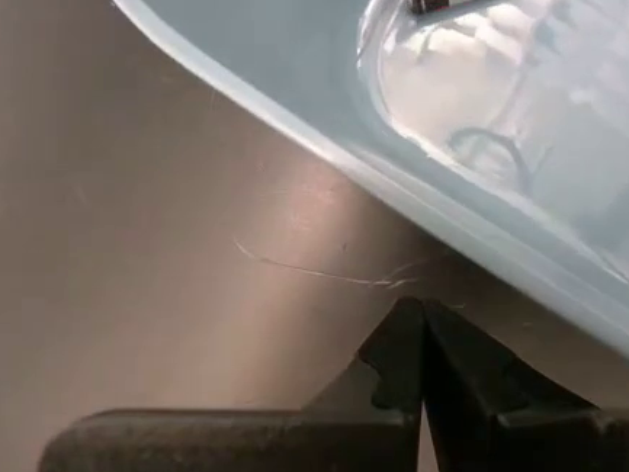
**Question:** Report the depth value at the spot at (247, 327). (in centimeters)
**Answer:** 19.3 cm

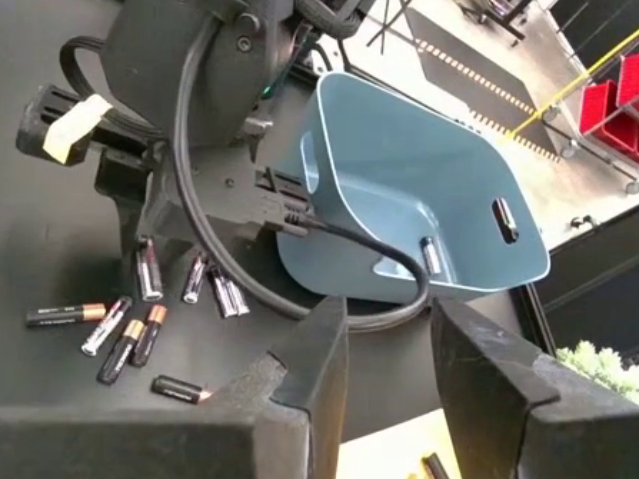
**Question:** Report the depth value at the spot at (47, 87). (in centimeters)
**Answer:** 26.0 cm

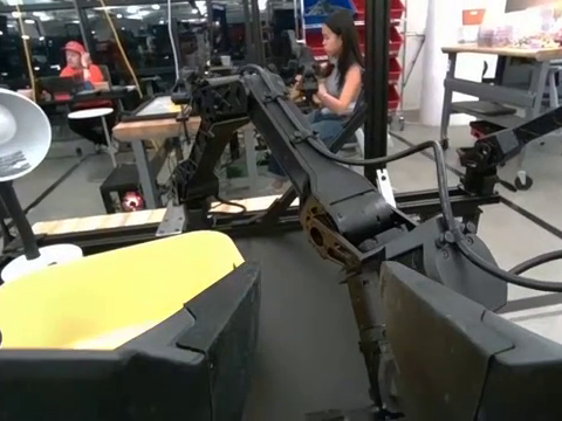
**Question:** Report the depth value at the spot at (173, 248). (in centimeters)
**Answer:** 54.8 cm

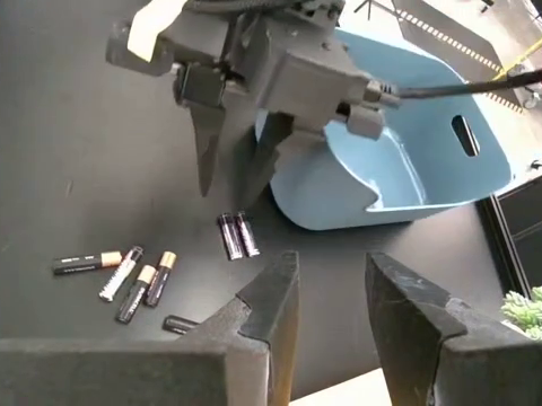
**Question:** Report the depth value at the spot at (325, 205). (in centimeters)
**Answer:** 33.0 cm

